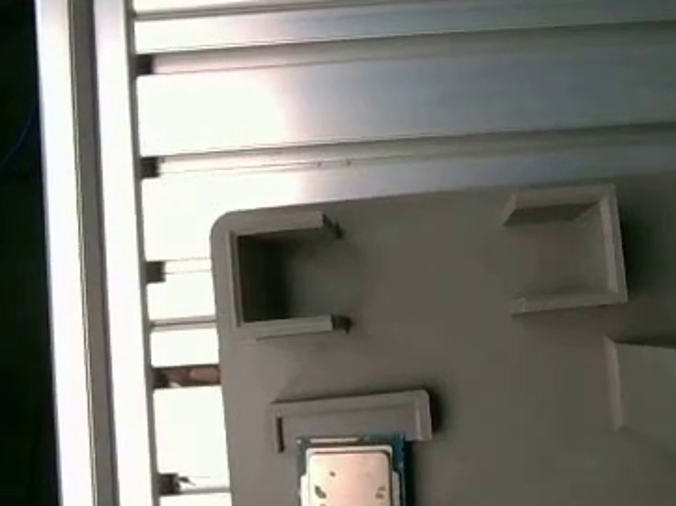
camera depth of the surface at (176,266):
29.0 cm
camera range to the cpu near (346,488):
25.2 cm
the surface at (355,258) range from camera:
27.2 cm
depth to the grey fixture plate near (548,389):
26.0 cm
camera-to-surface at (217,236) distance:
24.7 cm
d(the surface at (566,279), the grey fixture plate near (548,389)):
4.1 cm
